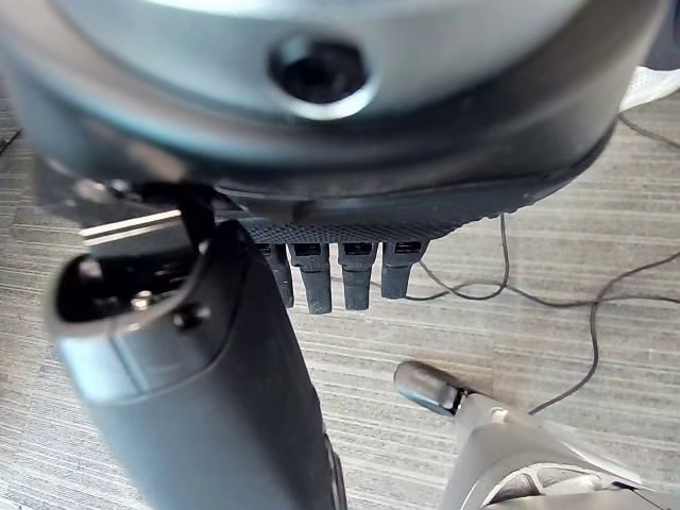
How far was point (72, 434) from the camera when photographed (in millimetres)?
822

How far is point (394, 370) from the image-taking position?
0.655 metres

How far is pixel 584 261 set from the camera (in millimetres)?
611

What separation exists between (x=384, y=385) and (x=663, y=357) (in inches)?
19.33

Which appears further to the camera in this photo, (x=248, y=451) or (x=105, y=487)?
(x=105, y=487)

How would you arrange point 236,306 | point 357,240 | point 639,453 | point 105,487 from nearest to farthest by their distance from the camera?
point 236,306 → point 357,240 → point 639,453 → point 105,487

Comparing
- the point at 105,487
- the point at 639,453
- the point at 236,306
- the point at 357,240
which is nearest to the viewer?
the point at 236,306

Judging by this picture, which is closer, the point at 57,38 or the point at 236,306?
the point at 57,38

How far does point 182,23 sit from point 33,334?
1.245 meters

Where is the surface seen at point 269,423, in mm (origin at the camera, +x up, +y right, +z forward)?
(-32, -14, 66)

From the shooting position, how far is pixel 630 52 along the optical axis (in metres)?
0.048

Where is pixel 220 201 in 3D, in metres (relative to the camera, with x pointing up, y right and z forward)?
(0.013, -0.023, 0.061)

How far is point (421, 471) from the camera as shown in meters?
0.613

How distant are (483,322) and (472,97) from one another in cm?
65.6

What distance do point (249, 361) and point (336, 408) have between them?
2.197ft

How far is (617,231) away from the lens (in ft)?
1.996

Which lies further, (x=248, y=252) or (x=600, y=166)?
(x=600, y=166)

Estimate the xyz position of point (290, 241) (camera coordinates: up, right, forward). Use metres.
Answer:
(0.008, -0.015, 0.097)

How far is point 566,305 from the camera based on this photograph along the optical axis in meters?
0.604

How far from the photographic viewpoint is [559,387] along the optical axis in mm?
583

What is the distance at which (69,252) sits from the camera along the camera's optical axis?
0.925 m

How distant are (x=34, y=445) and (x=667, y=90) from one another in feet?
5.815

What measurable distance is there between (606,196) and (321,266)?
733 mm
